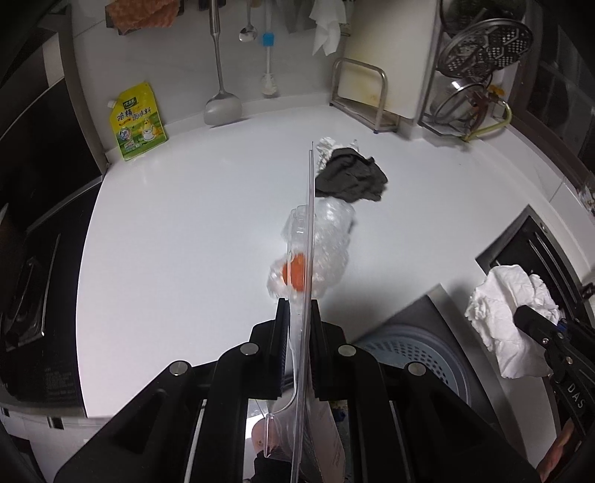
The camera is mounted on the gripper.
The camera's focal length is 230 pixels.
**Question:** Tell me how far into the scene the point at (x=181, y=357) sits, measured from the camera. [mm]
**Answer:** 192 mm.

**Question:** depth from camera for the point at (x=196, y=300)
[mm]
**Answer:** 231 mm.

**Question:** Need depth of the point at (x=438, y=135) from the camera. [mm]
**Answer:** 432 mm.

